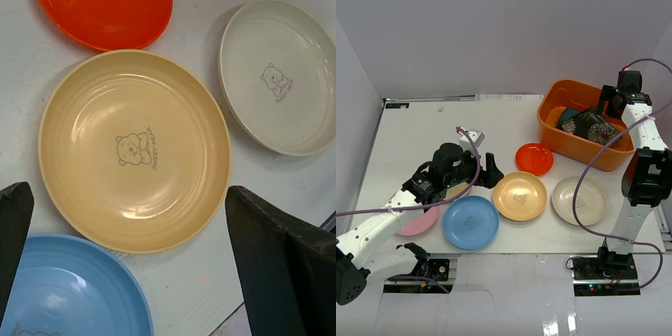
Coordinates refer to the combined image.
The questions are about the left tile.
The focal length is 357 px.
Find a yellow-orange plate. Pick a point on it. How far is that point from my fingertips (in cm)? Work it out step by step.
Where the fingertips would meet: at (126, 192), depth: about 14.9 cm
Yellow-orange plate: at (133, 149), depth: about 36.1 cm
Ahead = object depth - fingertip depth = 36.1 - 14.9 = 21.2 cm
Right of the fingertips: about -0.1 cm
Down from the fingertips: about -2.0 cm
Straight-line distance = sqrt(ahead^2 + right^2 + down^2) = sqrt(21.2^2 + (-0.1)^2 + (-2.0)^2) = 21.3 cm
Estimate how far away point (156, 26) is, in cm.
38.2
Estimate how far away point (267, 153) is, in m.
0.43
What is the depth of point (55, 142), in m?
0.33
